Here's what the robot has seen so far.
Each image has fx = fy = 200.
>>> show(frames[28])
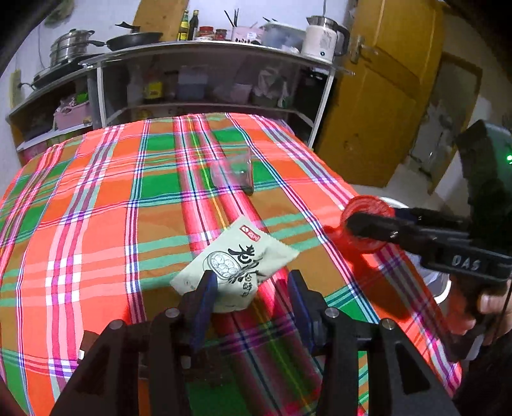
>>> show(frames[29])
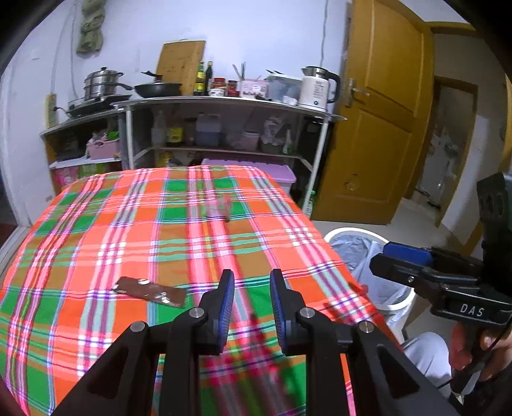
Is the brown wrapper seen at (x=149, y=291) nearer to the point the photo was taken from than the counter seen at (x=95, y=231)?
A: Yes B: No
A
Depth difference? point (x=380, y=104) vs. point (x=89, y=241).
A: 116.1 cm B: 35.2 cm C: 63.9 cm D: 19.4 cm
C
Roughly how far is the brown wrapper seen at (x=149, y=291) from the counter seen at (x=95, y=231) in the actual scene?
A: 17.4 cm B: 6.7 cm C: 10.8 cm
A
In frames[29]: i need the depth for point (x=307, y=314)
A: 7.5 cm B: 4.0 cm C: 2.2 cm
A
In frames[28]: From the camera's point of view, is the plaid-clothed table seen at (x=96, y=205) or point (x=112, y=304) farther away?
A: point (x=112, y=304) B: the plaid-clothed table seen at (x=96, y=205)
B
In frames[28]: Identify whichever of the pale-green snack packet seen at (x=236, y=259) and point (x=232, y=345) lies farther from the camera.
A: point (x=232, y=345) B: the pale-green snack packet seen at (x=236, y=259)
B
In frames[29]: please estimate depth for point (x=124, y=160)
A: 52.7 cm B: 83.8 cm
B
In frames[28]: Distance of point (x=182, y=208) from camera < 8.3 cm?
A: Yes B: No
B
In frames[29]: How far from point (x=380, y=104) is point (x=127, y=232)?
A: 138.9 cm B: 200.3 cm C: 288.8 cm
A
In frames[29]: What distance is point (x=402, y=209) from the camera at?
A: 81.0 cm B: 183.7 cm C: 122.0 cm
B
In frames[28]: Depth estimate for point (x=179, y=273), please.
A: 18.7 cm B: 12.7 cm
B
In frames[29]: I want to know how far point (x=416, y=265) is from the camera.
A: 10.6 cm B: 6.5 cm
A
